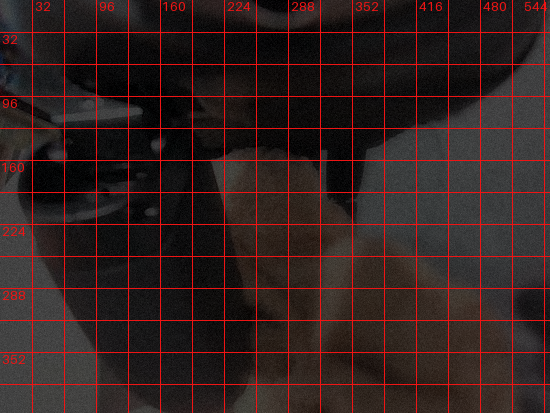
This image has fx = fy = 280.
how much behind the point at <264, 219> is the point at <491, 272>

319 millimetres

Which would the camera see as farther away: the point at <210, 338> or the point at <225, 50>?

the point at <210, 338>

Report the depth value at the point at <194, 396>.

73 millimetres

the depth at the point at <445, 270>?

435 millimetres

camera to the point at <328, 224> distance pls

90 millimetres

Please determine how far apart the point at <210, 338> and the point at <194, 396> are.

19 millimetres

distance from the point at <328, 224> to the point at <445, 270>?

434 millimetres

